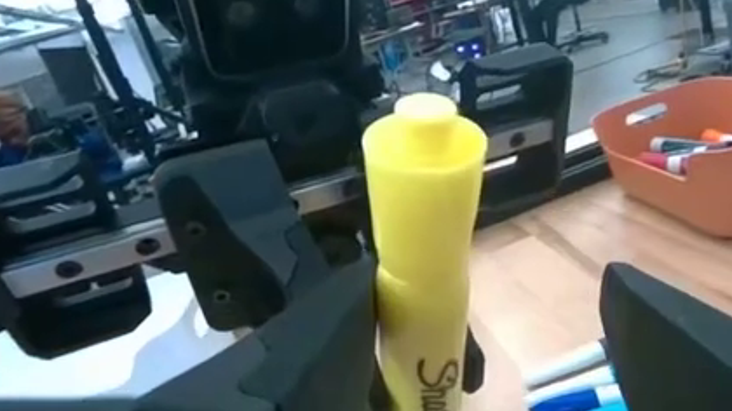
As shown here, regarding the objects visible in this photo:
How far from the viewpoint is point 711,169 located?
39.2cm

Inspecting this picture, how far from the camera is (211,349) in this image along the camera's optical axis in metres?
0.465

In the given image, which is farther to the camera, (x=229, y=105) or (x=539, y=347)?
(x=539, y=347)

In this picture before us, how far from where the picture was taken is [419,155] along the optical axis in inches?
3.40

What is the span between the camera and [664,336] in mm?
77

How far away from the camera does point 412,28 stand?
14.449 feet

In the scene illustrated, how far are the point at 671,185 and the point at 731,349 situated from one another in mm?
437

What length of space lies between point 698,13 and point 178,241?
14.530 ft

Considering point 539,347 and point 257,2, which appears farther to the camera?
point 539,347

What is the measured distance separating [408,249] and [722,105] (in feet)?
1.833

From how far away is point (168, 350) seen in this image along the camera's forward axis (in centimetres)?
44.5

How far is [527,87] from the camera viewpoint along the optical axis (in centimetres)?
18.1

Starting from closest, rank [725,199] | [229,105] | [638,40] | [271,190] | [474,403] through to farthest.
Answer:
[271,190]
[229,105]
[474,403]
[725,199]
[638,40]

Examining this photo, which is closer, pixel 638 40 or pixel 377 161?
pixel 377 161

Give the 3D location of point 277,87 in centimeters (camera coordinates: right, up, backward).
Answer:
(-2.7, 3.7, -18.1)

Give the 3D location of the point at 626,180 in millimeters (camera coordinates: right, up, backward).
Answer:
(255, 25, -527)

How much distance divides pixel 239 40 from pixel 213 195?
0.051 metres

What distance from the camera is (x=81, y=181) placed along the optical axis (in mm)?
164

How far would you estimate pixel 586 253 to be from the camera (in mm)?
473

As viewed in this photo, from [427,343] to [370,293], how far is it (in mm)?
17

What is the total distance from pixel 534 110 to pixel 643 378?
12.0 cm

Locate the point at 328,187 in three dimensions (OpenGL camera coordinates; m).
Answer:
(-0.011, 0.006, -0.181)

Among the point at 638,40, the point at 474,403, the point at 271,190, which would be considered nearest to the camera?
the point at 271,190
